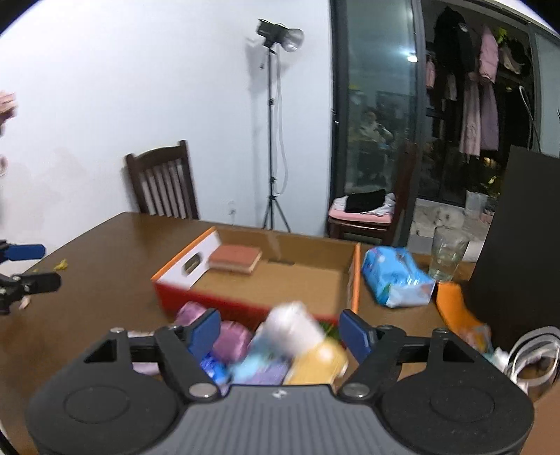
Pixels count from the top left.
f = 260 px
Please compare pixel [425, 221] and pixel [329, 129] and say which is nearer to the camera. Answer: Pixel [329, 129]
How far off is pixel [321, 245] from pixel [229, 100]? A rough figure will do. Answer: Approximately 1.4 m
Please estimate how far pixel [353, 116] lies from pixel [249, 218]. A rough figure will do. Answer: Approximately 1.1 m
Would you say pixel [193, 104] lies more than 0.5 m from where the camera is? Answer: Yes
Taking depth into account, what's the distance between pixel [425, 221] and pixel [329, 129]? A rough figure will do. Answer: Approximately 1.7 m
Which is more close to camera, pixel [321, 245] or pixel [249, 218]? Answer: Pixel [321, 245]
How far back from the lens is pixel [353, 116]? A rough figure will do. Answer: Approximately 1.7 m
